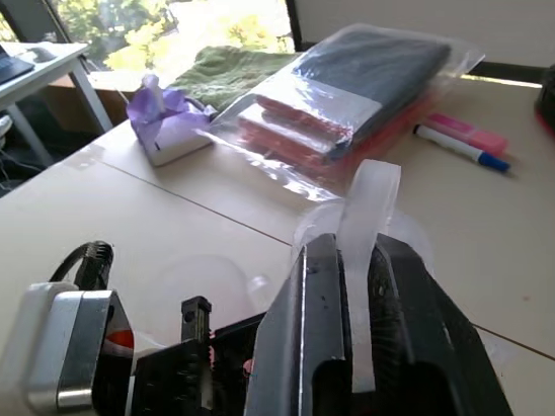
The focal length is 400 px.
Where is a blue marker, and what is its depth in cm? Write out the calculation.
Pixel: (459, 147)
Opposite edges: (416, 127), (506, 169)
Apparent span = √((506 - 416)² + (169 - 127)²) = 99 px
Physical span ≈ 11.7 cm
Distance from the camera = focal length · physical span / apparent span = 400 · 11.7 / 99 = 47.3 cm
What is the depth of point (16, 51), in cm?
127.8
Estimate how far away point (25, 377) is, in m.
0.10
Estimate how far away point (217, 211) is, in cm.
45.9
